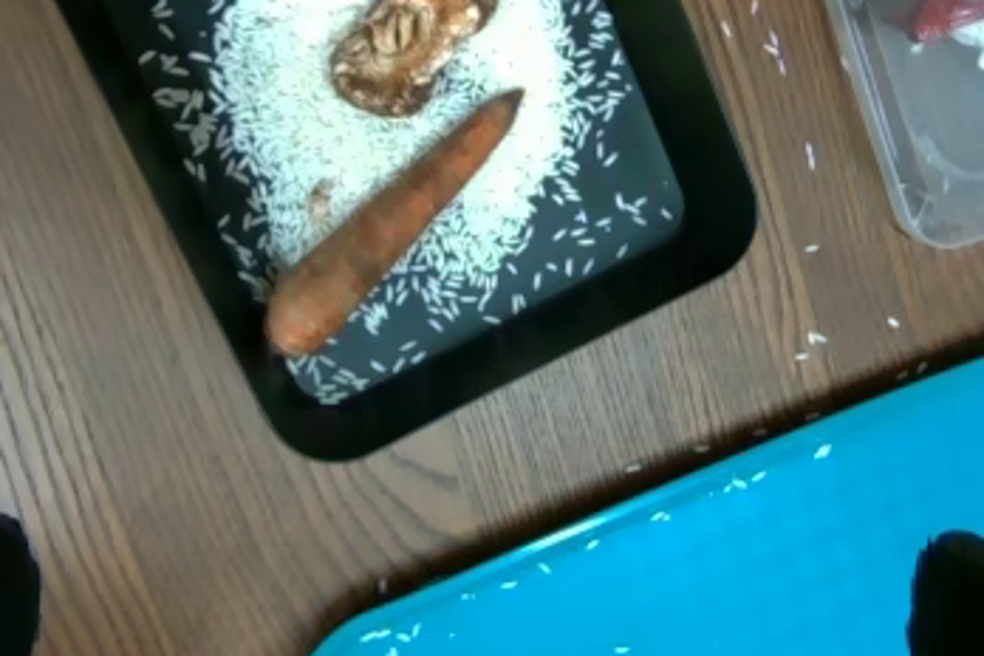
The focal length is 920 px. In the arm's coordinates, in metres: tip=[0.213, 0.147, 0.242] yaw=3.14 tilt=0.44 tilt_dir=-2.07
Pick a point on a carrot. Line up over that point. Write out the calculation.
Carrot: pixel (320, 292)
Spot straight below the gripper: (331, 293)
Error right in the image ≈ -0.003 m
Error up in the image ≈ 0.000 m
Image right, in the arm's axes = (cos(yaw), sin(yaw)) = (cos(3.14), sin(3.14)) = (-1.000, 0.002)
Image up, in the arm's axes = (-sin(yaw), cos(yaw)) = (-0.002, -1.000)
Move = error right × image right + error up × image up = -0.003 × (-1.000, 0.002) + 0.000 × (-0.002, -1.000) = (0.003, 0.000) m
Goal = tip + move = (0.213, 0.147) + (0.003, 0.000) = (0.216, 0.147) m
Length of the move = √(0.003² + 0.000²) = 0.003 m
Lined up before moving (within 0.02 m)? 0.003 < 0.02, so yes
